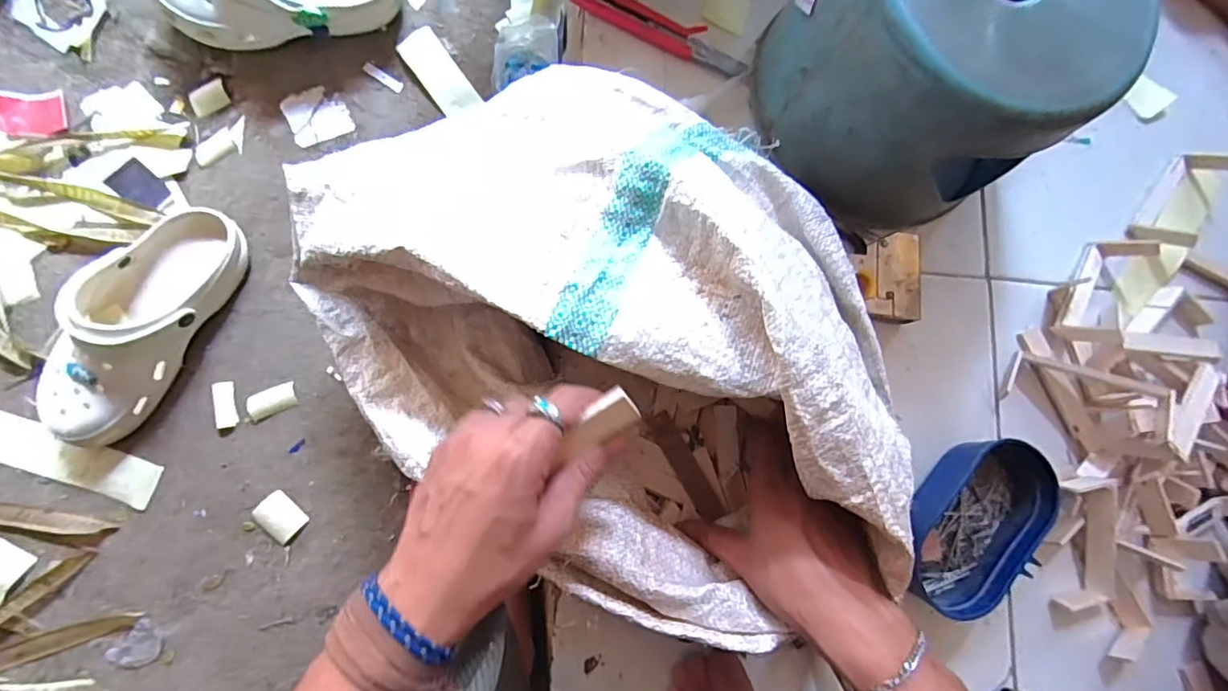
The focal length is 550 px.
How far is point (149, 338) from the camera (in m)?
0.47
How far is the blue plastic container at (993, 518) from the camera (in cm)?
46.4
